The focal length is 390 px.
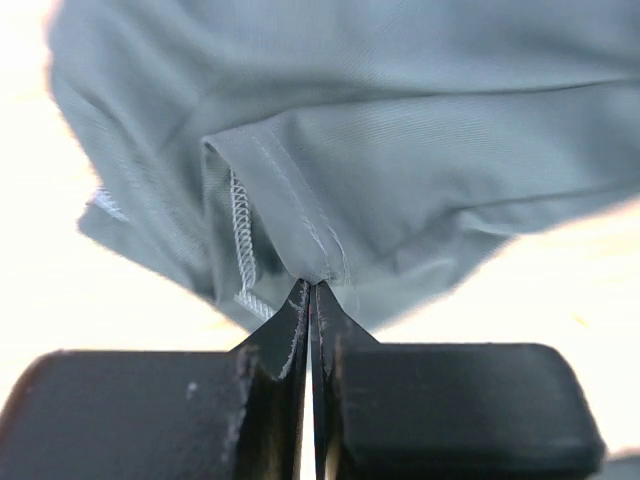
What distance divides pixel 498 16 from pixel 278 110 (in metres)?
0.103

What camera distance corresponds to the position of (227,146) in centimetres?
16.7

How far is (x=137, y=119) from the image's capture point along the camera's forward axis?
0.165m

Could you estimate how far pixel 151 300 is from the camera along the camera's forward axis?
0.623 feet

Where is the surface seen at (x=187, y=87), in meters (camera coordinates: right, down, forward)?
(-0.056, -0.065, 0.165)

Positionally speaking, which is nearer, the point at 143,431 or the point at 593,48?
the point at 143,431

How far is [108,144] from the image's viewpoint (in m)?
0.167

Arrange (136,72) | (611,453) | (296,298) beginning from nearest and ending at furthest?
(611,453)
(296,298)
(136,72)

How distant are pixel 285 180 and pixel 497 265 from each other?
0.115 meters

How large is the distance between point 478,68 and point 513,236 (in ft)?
0.267

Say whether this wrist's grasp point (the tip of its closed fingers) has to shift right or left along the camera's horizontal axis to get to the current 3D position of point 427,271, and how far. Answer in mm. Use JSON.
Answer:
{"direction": "right", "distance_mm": 55}

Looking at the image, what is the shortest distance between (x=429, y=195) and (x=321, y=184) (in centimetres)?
5.2

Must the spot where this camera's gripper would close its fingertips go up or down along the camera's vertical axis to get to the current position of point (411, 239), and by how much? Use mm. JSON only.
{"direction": "up", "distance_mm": 20}

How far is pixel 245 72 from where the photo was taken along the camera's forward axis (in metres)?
0.164

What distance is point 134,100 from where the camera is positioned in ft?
0.535

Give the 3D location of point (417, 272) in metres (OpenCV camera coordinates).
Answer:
(0.047, 0.015, 0.190)

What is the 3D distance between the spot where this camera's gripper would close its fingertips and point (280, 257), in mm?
29

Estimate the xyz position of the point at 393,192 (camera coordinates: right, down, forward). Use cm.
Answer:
(3.4, -2.3, 18.2)

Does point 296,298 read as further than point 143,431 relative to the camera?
Yes

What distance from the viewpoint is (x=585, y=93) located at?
179mm

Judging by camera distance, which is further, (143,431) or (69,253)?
(69,253)

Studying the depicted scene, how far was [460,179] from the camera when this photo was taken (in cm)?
18.4

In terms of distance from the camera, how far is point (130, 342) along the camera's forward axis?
7.66 inches

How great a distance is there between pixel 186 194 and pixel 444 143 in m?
0.119

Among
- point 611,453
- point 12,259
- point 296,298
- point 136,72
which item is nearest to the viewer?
point 611,453

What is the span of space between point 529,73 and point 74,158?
0.678 ft

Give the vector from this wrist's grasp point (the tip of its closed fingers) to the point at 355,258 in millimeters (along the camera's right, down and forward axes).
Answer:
(20, -11, 36)
